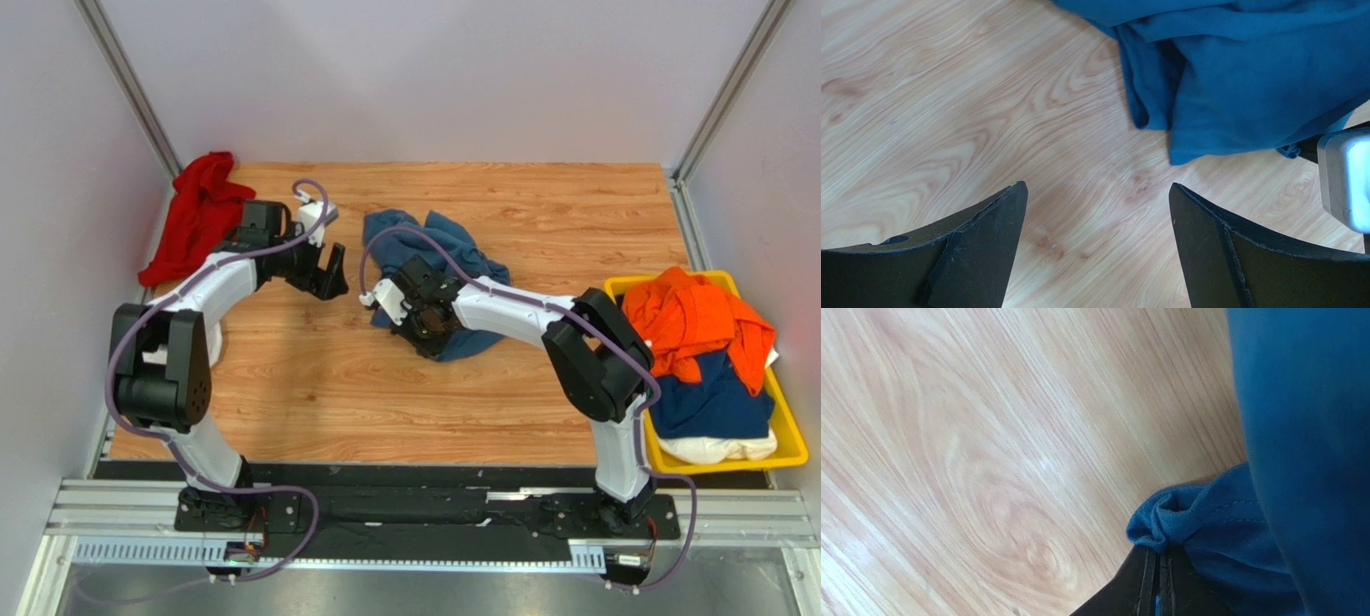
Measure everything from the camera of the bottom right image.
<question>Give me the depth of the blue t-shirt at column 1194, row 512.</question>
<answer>about 13.4 centimetres</answer>
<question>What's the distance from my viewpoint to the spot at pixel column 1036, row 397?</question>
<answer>about 13.4 centimetres</answer>
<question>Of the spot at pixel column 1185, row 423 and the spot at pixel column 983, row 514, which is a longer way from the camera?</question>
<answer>the spot at pixel column 983, row 514</answer>
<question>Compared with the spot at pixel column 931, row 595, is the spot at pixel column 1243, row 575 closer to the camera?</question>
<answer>yes</answer>
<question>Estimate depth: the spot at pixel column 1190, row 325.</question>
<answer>about 12.0 centimetres</answer>
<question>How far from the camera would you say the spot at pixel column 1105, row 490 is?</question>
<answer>about 14.3 centimetres</answer>
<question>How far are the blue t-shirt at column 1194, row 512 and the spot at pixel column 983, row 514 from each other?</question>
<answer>about 6.6 centimetres</answer>
